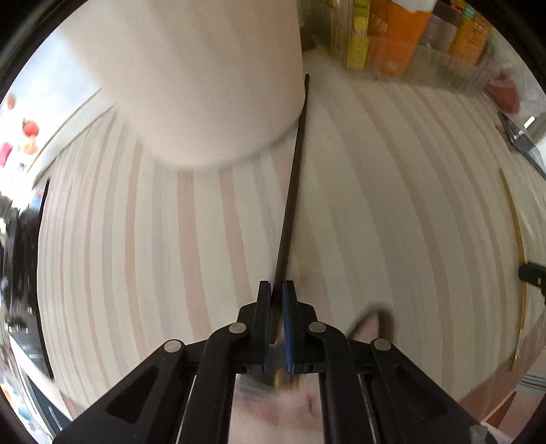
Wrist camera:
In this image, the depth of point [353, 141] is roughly 156 millimeters.
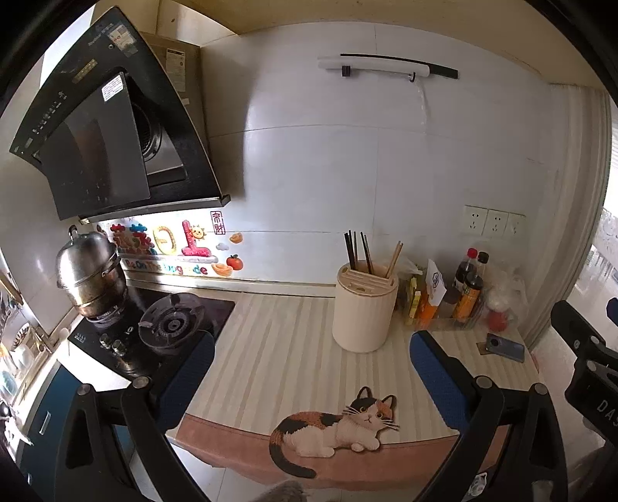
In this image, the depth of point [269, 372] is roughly 522 millimeters.
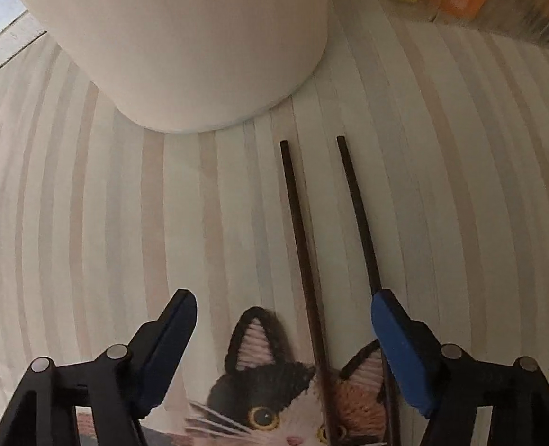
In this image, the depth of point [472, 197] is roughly 143 millimeters.
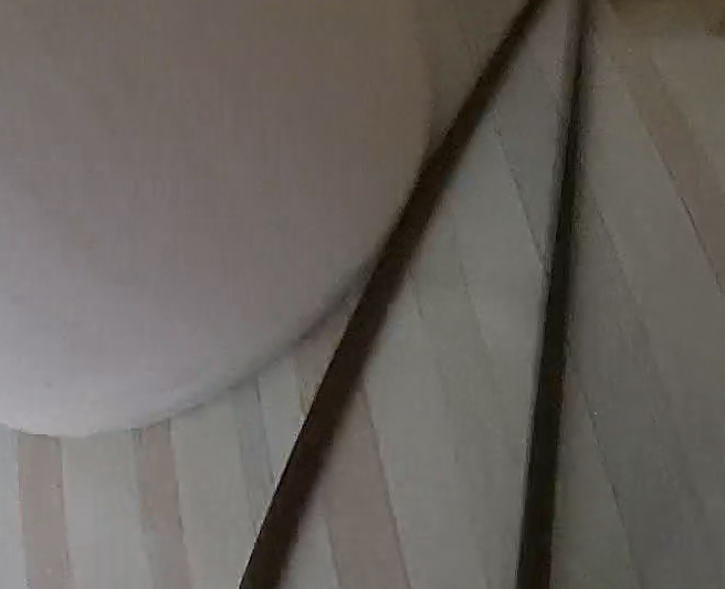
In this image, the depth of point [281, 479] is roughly 151 millimeters.
